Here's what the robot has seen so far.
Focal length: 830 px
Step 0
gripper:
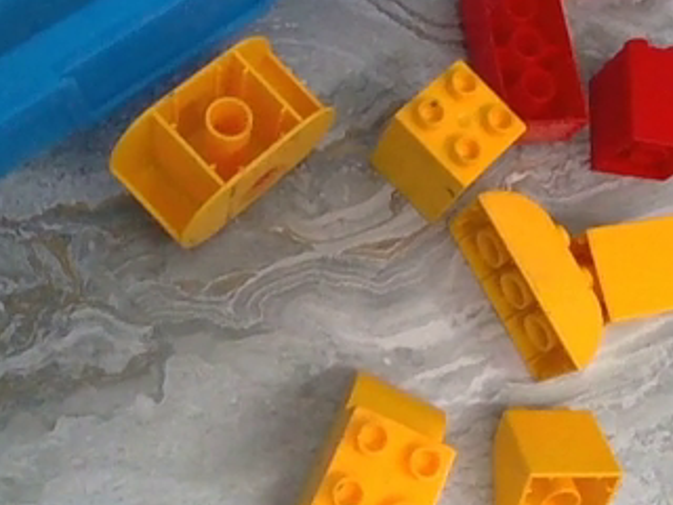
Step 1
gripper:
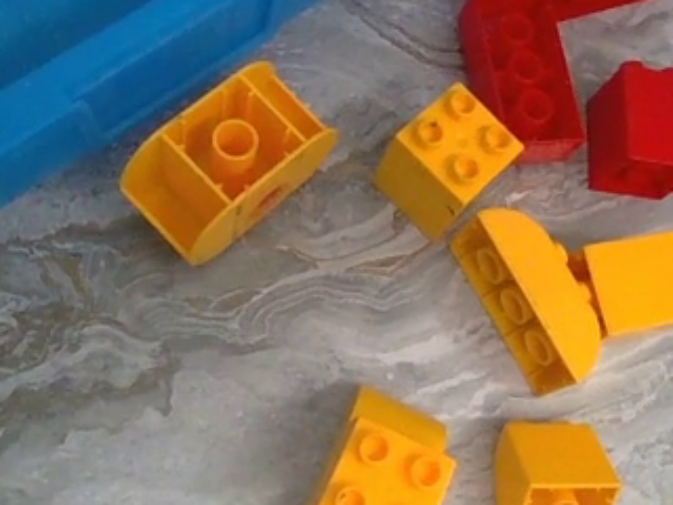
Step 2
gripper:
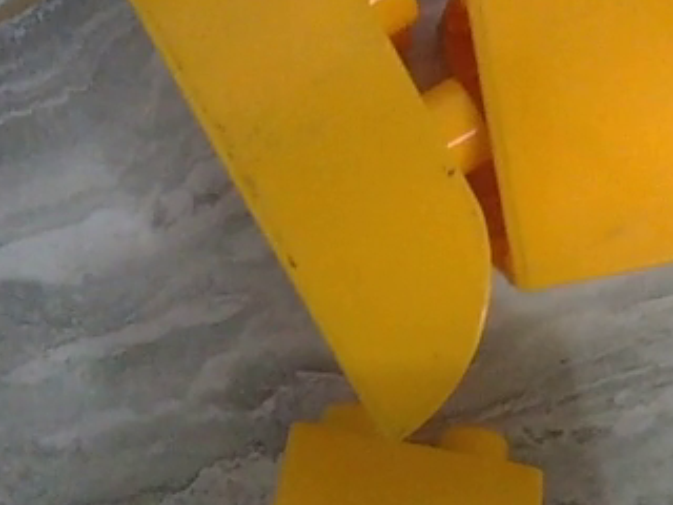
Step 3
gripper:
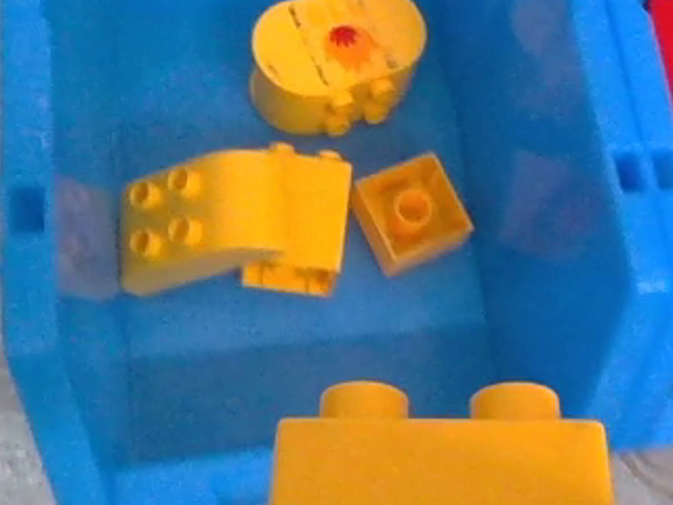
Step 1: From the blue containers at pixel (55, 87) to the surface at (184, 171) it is 4 centimeters.
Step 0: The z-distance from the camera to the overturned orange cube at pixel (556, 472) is 24 centimeters.
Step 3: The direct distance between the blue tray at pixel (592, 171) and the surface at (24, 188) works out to 14 centimeters.
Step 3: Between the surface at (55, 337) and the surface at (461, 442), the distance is 12 centimeters.
